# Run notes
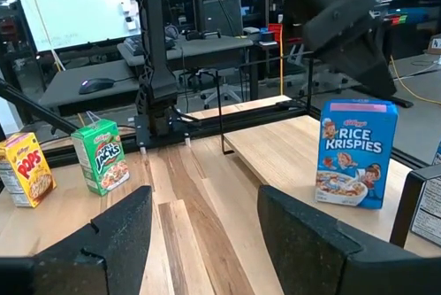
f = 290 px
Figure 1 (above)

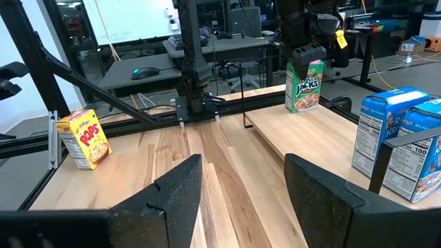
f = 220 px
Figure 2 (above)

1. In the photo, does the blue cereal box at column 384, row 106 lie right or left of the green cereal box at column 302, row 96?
Right
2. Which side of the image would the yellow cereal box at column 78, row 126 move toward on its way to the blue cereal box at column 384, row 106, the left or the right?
Right
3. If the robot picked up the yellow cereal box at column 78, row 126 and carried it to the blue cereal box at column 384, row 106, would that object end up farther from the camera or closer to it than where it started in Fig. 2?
Closer
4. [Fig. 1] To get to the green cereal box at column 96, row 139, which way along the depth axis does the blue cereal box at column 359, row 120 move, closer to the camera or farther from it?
Farther
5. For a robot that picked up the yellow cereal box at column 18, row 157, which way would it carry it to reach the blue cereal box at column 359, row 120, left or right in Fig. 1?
Right
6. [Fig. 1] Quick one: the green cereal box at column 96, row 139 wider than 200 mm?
Nope
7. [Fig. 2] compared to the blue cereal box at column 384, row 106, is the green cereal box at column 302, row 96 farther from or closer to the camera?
Farther
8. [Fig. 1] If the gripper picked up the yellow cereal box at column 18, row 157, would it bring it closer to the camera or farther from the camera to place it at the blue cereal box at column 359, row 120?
Closer
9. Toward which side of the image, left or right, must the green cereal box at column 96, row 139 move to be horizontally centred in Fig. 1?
Right
